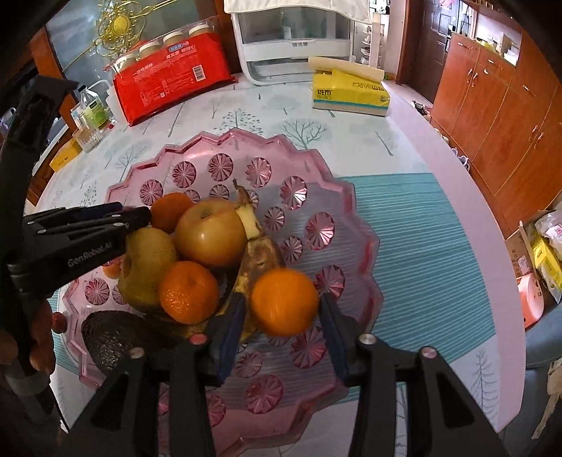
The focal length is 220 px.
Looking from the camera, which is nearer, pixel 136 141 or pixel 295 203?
pixel 295 203

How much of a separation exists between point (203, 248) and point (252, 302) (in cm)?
6.0

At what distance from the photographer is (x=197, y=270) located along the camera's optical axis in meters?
0.14

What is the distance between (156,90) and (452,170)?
623 millimetres

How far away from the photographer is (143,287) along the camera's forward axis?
0.440ft

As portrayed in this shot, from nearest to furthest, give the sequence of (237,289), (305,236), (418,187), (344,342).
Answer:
(344,342) < (237,289) < (305,236) < (418,187)

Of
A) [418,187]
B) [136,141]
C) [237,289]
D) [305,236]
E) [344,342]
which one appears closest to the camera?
[344,342]

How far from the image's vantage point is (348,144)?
0.27 metres

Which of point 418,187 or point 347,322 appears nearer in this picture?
point 347,322

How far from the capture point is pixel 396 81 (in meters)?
2.04

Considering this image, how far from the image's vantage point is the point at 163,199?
17.7 centimetres

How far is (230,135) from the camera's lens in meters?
0.19

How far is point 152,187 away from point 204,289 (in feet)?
0.48

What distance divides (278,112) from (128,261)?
0.33 m

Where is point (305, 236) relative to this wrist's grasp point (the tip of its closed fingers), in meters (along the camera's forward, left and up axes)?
(0.041, -0.017, 0.041)

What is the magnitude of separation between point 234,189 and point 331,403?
0.20m

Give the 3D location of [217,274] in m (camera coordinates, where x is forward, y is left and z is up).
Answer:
(0.160, 0.050, -0.025)

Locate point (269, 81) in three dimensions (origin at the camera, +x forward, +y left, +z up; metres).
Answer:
(0.388, 0.027, 0.365)

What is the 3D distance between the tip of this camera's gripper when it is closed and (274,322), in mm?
29

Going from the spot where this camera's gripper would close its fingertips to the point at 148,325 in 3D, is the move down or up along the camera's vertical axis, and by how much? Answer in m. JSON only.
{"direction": "down", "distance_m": 0.022}

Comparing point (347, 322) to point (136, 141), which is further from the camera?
point (136, 141)

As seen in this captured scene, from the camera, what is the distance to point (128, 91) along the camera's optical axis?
1.048 feet

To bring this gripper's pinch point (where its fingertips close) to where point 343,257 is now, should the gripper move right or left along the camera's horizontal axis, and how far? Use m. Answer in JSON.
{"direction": "right", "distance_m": 0.039}

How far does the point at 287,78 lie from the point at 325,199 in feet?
1.35

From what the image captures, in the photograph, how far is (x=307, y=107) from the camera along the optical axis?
32.9 cm

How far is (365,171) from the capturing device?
24.4cm

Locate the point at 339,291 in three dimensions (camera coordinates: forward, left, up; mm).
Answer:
(130, -36, -31)
